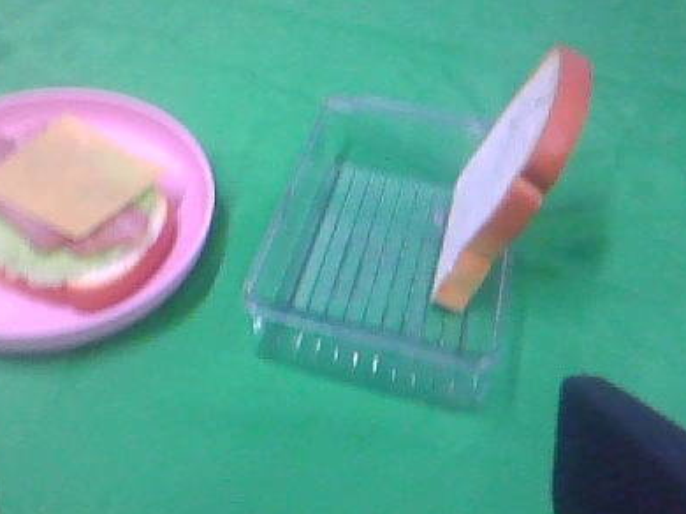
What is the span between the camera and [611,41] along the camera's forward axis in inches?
29.58

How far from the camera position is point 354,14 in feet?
2.474

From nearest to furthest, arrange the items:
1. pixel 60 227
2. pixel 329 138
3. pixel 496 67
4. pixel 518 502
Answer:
pixel 518 502 → pixel 60 227 → pixel 329 138 → pixel 496 67

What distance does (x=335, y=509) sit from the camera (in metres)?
0.425

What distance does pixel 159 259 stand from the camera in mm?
511

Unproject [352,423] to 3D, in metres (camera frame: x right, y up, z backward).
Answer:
(0.005, -0.085, -0.460)

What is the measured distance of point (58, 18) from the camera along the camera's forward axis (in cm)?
71.4

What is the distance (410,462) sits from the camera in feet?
1.466

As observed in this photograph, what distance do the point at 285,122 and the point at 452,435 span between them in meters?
0.276

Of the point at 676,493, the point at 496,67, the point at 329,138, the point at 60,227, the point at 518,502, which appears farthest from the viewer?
the point at 496,67

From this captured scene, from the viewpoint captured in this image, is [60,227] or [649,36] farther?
[649,36]

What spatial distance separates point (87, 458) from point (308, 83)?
35.2cm

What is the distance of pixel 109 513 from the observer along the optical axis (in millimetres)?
412

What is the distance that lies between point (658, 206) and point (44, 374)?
1.323ft

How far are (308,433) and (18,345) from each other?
15.9cm

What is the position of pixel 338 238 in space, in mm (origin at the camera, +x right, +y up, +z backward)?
(-3, 12, -555)

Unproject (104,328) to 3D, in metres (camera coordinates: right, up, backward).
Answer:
(-0.128, -0.039, -0.467)

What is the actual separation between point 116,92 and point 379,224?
0.763 ft

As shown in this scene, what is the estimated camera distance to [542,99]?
0.475 meters

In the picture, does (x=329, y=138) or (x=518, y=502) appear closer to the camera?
(x=518, y=502)

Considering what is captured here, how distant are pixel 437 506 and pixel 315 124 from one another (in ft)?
1.002

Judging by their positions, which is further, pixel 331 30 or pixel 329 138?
pixel 331 30

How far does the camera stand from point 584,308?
20.93 inches
